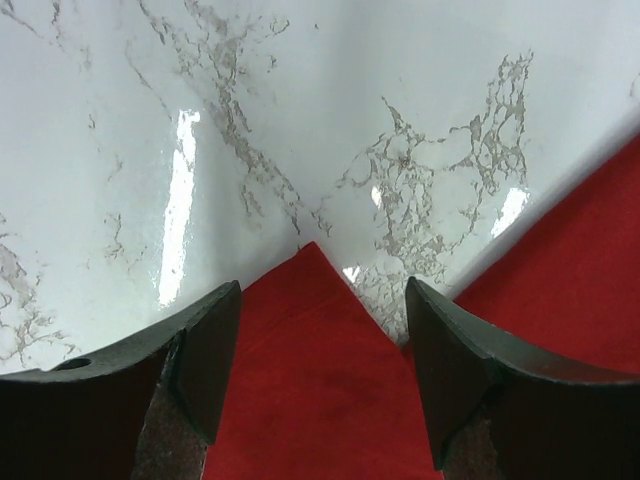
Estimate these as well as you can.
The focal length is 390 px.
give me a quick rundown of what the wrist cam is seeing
Red fabric lies on a white marble-look surface with grey veining, with one corner pointing up in the middle and more red along the right side. Two black gripper fingers come in from the bottom left and bottom right. A few bright light reflections show on the surface.
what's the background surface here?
White marble-look surface with grey veins
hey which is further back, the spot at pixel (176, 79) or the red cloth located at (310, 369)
red cloth located at (310, 369)
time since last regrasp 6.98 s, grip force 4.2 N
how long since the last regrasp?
6.98 s
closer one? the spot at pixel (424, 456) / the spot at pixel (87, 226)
spot at pixel (87, 226)
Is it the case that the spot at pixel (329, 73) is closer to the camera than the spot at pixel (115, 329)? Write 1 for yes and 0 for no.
1
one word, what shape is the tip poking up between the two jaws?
Triangular
